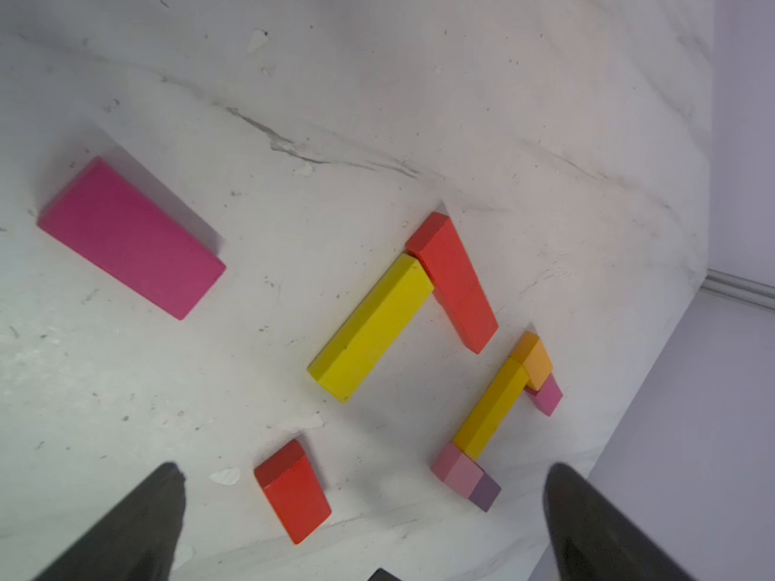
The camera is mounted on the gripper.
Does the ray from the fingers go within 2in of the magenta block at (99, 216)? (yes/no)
No
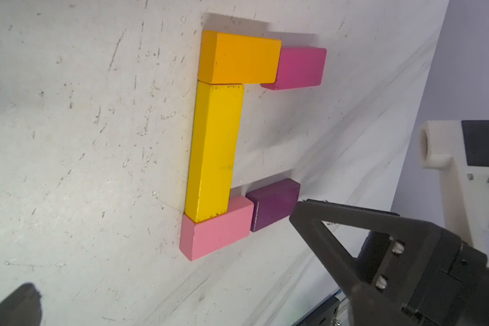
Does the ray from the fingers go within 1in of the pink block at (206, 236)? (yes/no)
No
